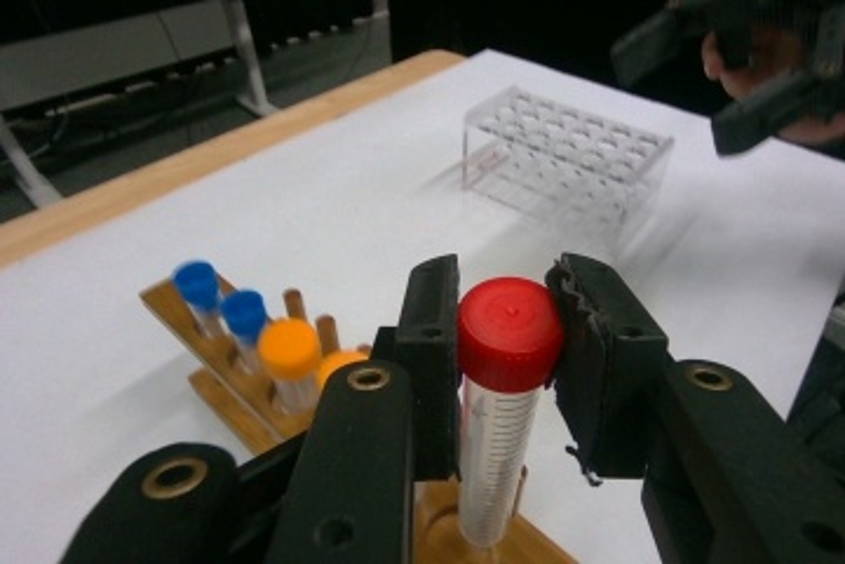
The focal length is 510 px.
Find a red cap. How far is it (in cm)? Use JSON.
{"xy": [510, 327], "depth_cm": 9.2}
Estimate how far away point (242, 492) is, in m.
0.062
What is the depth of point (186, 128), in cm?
179.2
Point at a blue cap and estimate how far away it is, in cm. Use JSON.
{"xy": [195, 278], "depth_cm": 21.3}
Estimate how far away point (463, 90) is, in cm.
63.3
